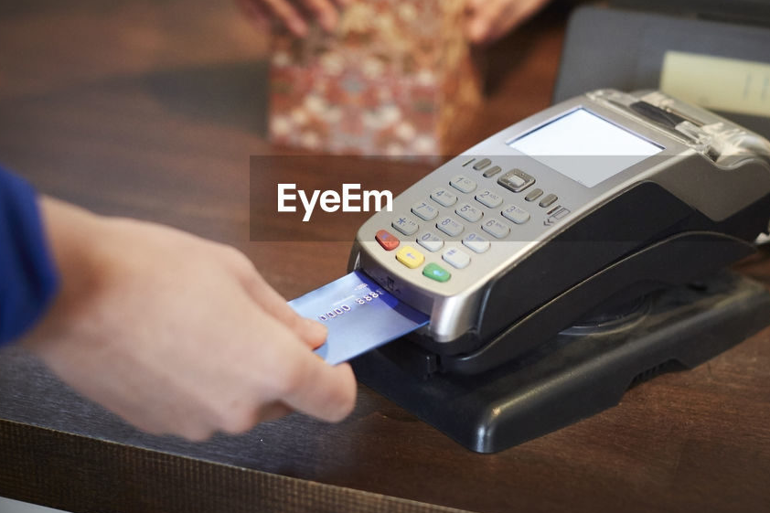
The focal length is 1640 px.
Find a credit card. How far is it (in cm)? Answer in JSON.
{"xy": [357, 316], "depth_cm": 61.9}
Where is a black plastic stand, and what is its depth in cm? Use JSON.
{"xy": [572, 363], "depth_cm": 64.0}
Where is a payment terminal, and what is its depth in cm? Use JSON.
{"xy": [571, 261], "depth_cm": 62.1}
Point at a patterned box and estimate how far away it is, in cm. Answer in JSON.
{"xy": [384, 52], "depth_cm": 85.9}
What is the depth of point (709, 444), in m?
0.627
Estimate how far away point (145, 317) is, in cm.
54.7
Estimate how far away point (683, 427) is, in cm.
63.7
